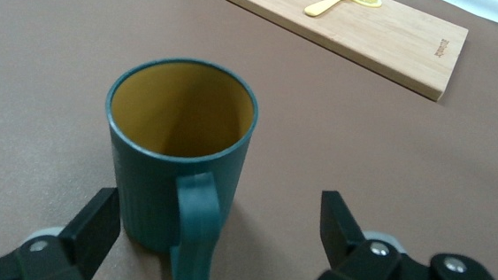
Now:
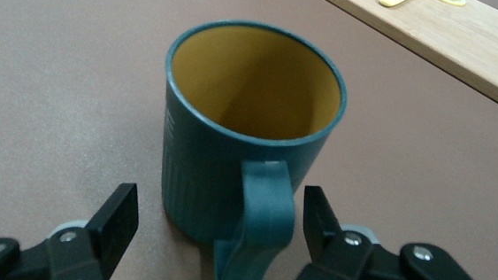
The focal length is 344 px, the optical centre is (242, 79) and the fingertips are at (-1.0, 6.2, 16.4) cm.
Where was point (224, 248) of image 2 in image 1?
[177, 253]
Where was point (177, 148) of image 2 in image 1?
[125, 175]
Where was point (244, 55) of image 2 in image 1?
[177, 86]
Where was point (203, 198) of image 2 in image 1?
[153, 214]
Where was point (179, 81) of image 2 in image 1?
[119, 120]
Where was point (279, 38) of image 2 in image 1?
[203, 69]
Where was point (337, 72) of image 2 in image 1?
[250, 91]
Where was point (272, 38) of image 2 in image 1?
[198, 69]
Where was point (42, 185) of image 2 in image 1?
[7, 228]
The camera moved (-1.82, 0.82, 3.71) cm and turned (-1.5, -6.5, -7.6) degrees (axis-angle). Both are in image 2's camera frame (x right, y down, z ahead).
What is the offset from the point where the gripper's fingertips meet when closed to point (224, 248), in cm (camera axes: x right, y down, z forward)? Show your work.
In image 1: (177, 253)
Lens distortion: small
Corrected for the turn = (177, 253) rotated by (1.5, 6.5, 7.6) degrees = (196, 232)
Disparity in x = 196 − 224 = -28 px
Pixels from centre = 196 − 242 = -46 px
Depth = (focal length × move right − pixels from centre × move ahead) / disparity = (344 × (-1.82) − (-46) × 3.71) / (-28) = (-626.08 − (-170.66)) / (-28) = -455.42 / (-28) = 16.3 cm
Right of the camera = (x − centre x) × depth / focal length = (224 − 242) × 16.3 / 344 = -0.9 cm
Down from the camera = (y − centre y) × depth / focal length = (248 − 79) × 16.3 / 344 = 8.0 cm
Offset = (right, down, depth) − fingertips = (-0.9, 8.0, 16.3) − (-1.0, 6.2, 16.4) = (0.1, 1.8, -0.1) cm
If I closed now, would that point be between the fingertips? maybe
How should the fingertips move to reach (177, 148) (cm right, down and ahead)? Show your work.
In image 1: (125, 175)
Lens distortion: small
Corrected for the turn = (125, 175) rotated by (1.5, 6.5, 7.6) degrees = (157, 149)
Disparity in x = 157 − 177 = -20 px
Pixels from centre = 157 − 242 = -85 px
Depth = (focal length × move right − pixels from centre × move ahead) / disparity = (344 × (-1.82) − (-85) × 3.71) / (-20) = (-626.08 − (-315.35)) / (-20) = -310.73 / (-20) = 15.5 cm
Right of the camera = (x − centre x) × depth / focal length = (177 − 242) × 15.5 / 344 = -2.9 cm
Down from the camera = (y − centre y) × depth / focal length = (148 − 79) × 15.5 / 344 = 3.1 cm
Offset = (right, down, depth) − fingertips = (-2.9, 3.1, 15.5) − (-1.0, 6.2, 16.4) = (-1.9, -3.1, -0.9) cm
If I closed now, would that point be between the fingertips? no
